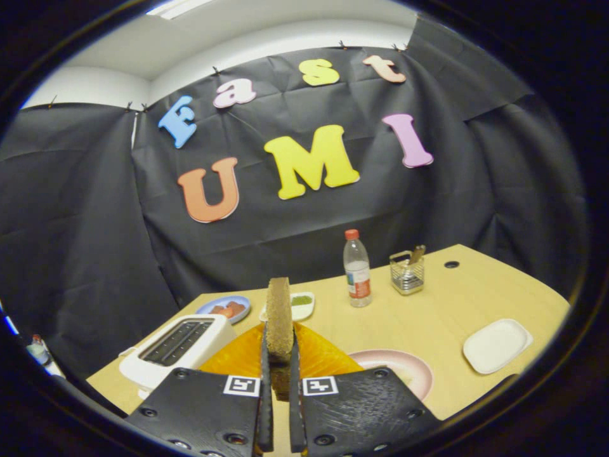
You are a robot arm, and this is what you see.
Compute the depth of the brown bread slice located at (279, 321) in camera coordinates.
Answer:
Roughly 115 millimetres from the viewpoint.
the depth at the blue plate located at (226, 306)?
Answer:
The depth is 637 millimetres.
Tell me: the pale wooden table located at (421, 317) or the white two-slot toaster located at (179, 350), which is nearer the camera?
Answer:
I'd say the white two-slot toaster.
How far off is the spot at pixel (220, 139) from whoever took this picture?
Answer:
It's about 858 millimetres away.
How much distance separates the camera from the spot at pixel (379, 171)?
Answer:
Approximately 838 millimetres.
Measure the straight-line distance from the blue plate located at (226, 306) to the pale wooden table located at (421, 317).
Answer:
About 615 millimetres.
